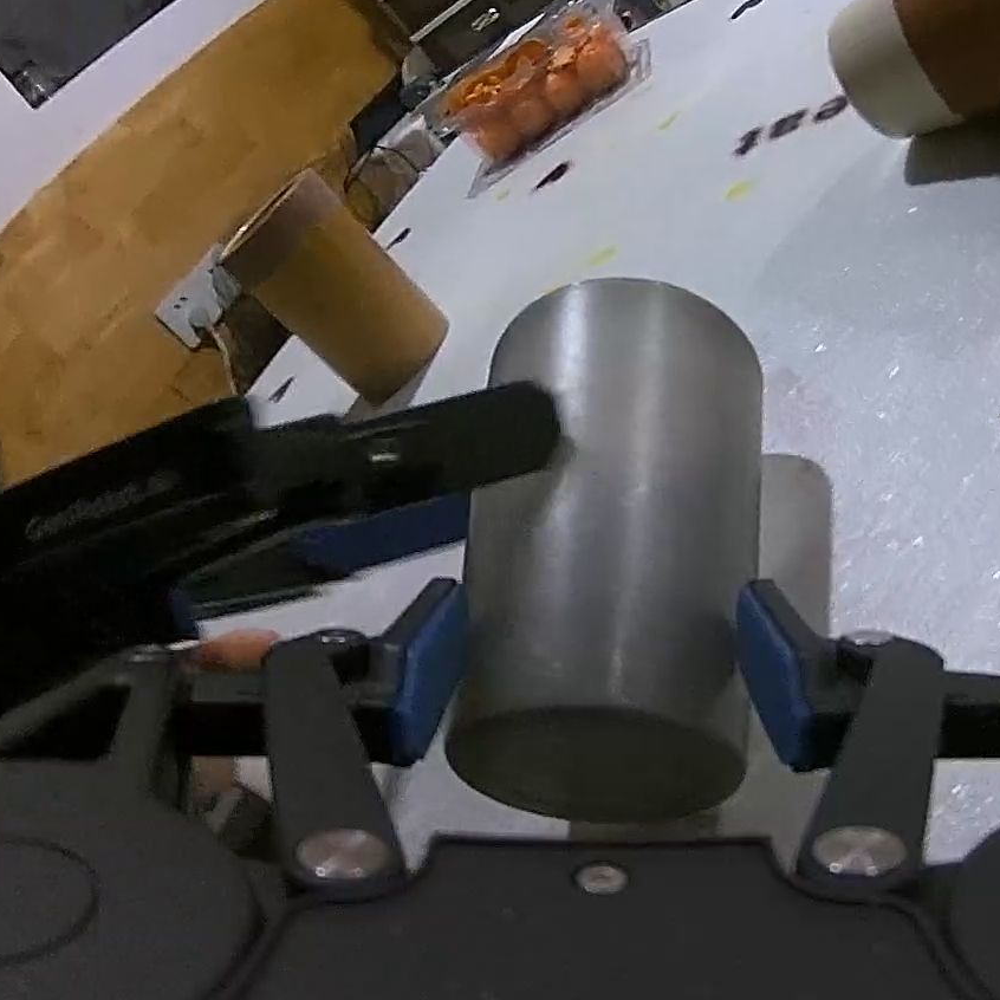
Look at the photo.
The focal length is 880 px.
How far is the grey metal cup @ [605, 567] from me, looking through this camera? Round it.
13 centimeters

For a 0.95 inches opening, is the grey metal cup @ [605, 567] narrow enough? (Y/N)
N

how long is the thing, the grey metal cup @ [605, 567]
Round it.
10 centimeters

